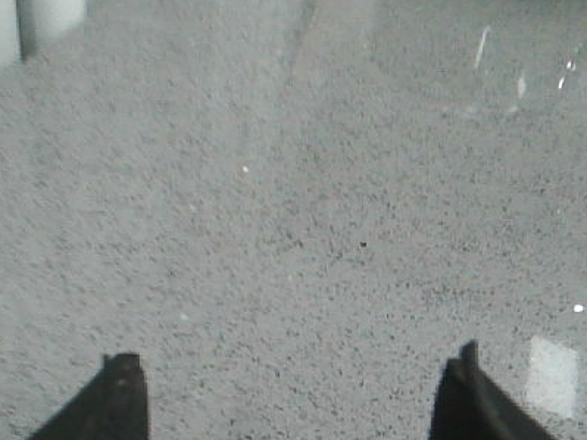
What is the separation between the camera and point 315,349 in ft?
1.115

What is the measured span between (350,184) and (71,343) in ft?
0.612

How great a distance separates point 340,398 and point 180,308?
8.7cm

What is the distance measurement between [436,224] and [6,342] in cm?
23.3

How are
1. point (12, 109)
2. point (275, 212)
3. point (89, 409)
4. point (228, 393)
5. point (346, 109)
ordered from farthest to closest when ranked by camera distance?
1. point (346, 109)
2. point (12, 109)
3. point (275, 212)
4. point (228, 393)
5. point (89, 409)

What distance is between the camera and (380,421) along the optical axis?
12.45 inches

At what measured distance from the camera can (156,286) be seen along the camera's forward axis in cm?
35.5

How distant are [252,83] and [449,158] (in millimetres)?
144

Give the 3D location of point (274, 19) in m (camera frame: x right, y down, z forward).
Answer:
(-0.015, -0.157, 0.566)

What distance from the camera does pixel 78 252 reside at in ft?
1.193

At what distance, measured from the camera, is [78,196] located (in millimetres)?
393

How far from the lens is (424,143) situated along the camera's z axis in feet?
1.552

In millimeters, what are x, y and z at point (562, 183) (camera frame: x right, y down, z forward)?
(171, -23, 462)

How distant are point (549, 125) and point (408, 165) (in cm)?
12.5

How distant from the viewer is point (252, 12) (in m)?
0.569

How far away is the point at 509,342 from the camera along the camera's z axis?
359 millimetres

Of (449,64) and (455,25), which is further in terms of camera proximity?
(455,25)

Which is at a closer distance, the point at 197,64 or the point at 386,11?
the point at 197,64

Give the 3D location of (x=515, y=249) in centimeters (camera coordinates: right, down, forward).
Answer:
(12.5, 1.6, 40.9)

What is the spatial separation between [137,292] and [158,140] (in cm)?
12.0

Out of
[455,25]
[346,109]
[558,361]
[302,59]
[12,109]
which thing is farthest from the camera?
[455,25]

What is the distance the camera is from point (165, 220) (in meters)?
0.389

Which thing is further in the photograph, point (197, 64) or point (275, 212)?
point (197, 64)
